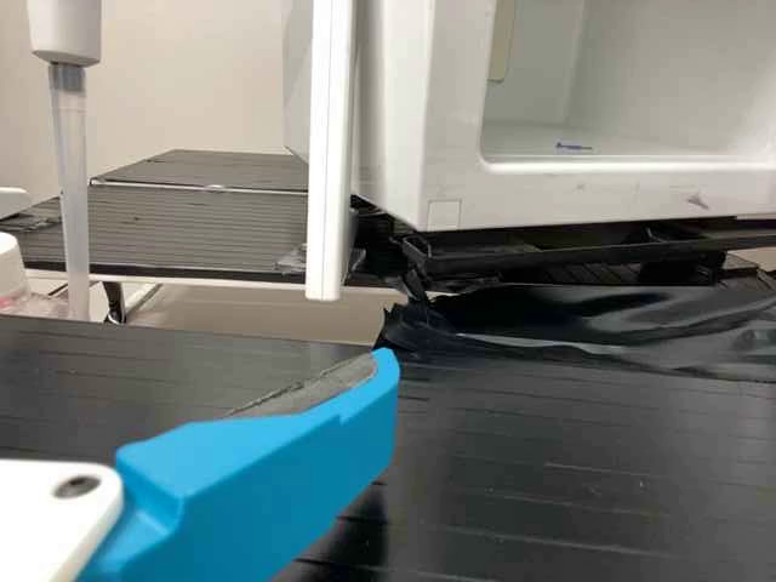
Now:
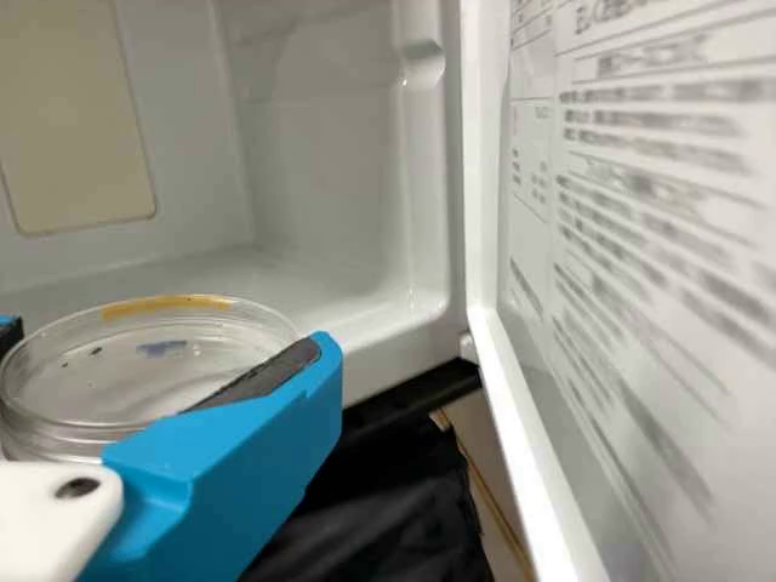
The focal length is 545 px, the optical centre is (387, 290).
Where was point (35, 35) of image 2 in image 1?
out of view
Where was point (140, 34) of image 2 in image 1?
out of view
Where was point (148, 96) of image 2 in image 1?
out of view
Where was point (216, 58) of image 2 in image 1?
out of view
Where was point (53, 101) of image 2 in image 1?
out of view
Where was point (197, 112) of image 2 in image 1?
out of view
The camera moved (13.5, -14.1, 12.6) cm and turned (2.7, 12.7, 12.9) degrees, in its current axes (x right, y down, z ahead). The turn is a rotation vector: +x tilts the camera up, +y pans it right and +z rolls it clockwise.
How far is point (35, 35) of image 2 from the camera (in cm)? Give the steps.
Match in image 1: out of view, so can't triangulate
Depth by eye ~ 37.7 cm
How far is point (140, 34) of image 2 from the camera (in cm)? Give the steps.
Match in image 1: out of view, so can't triangulate
Depth by eye ~ 41.5 cm
